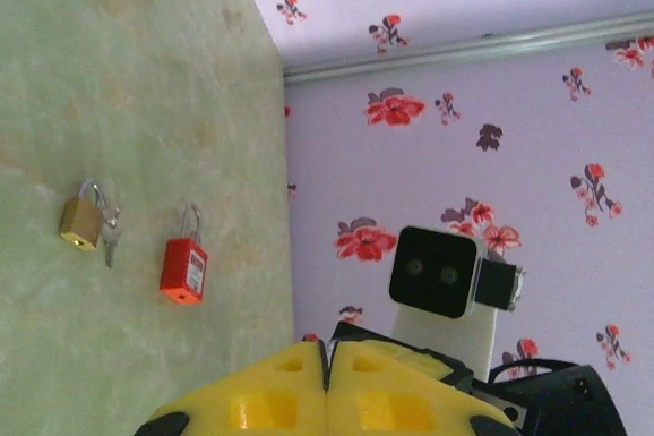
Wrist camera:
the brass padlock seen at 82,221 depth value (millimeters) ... 260
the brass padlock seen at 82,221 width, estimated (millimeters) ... 23
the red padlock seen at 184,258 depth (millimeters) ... 364
